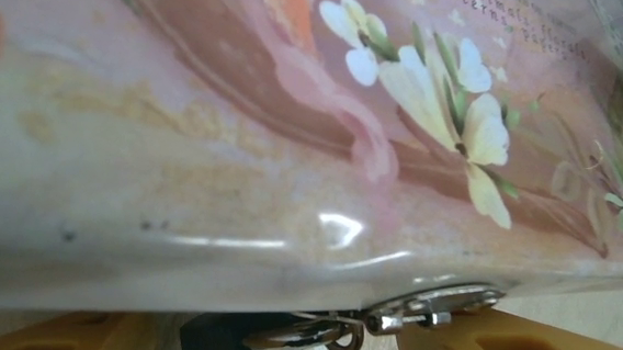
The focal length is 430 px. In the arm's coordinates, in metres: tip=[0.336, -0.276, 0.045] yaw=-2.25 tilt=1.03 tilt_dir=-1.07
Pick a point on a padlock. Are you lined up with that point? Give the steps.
Padlock: pixel (219, 338)
Going straight down, the gripper lands at: (277, 316)
Gap right in the image ≈ -0.007 m
Gap up in the image ≈ -0.003 m
Image right, in the arm's axes = (cos(yaw), sin(yaw)) = (cos(-2.25), sin(-2.25)) = (-0.628, -0.778)
Image up, in the arm's axes = (-sin(yaw), cos(yaw)) = (0.778, -0.628)
Move = gap right × image right + gap up × image up = -0.007 × (-0.628, -0.778) + (-0.003) × (0.778, -0.628) = (0.002, 0.007) m
Goal = tip + move = (0.336, -0.276) + (0.002, 0.007) = (0.338, -0.269) m
Distance to move = √(0.002² + 0.007²) = 0.007 m
Lined up (within 0.02 m)? 0.007 < 0.02, so yes
